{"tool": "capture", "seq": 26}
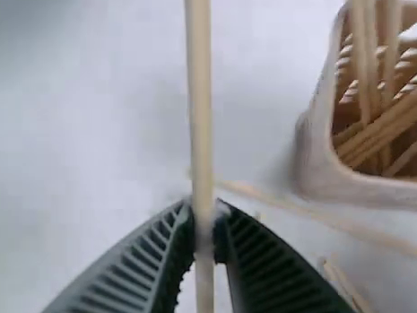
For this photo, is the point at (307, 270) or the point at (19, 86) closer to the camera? the point at (307, 270)
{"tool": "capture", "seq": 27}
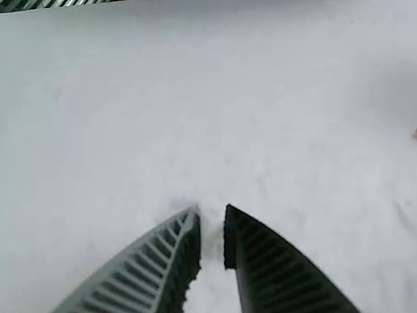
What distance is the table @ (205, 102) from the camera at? about 31.0 centimetres
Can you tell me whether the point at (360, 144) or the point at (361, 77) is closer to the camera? the point at (360, 144)
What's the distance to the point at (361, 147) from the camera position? about 24.8 centimetres
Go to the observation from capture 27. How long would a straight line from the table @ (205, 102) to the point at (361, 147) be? about 12.1 centimetres
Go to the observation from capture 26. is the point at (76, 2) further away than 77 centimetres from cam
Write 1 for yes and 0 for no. 0
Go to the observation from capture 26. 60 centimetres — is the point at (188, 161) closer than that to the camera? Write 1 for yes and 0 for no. 1
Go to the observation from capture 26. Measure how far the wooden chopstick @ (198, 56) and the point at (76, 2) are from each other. about 29.9 centimetres
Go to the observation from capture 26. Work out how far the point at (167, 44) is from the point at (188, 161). about 10.3 centimetres
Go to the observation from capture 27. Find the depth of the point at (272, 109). about 28.9 centimetres
